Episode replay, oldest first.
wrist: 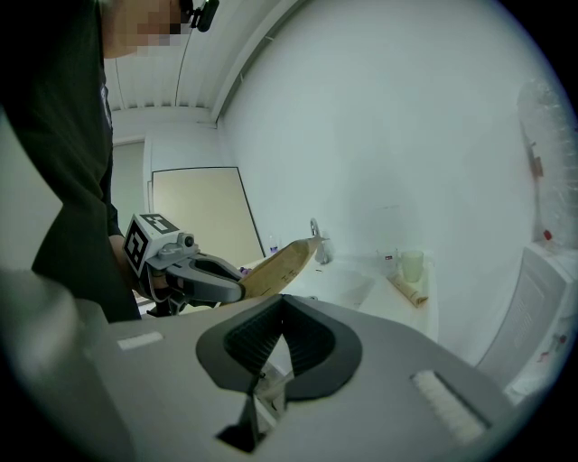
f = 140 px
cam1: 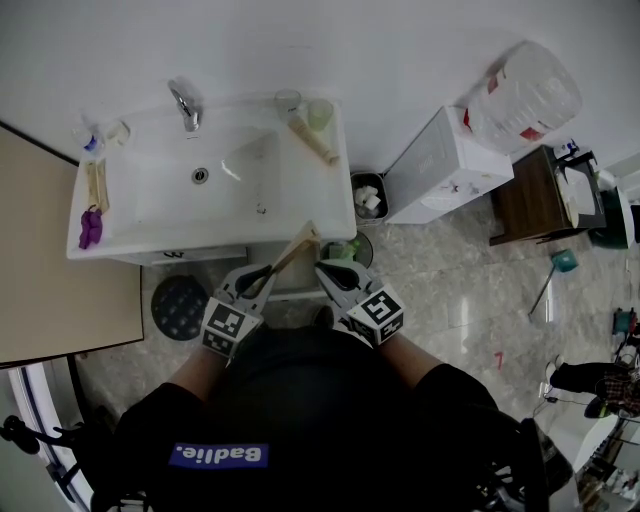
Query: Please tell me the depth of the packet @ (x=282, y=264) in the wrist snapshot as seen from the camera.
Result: ~140 mm
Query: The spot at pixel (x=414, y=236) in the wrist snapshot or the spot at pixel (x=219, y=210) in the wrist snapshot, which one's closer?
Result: the spot at pixel (x=414, y=236) in the wrist snapshot
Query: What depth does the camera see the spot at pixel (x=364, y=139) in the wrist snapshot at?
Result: ~502 mm
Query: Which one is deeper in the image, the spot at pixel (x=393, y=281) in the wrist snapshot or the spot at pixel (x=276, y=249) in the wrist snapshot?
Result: the spot at pixel (x=276, y=249) in the wrist snapshot
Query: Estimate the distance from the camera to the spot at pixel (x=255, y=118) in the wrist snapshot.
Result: ~1056 mm
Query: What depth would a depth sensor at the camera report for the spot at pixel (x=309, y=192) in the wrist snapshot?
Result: ~808 mm
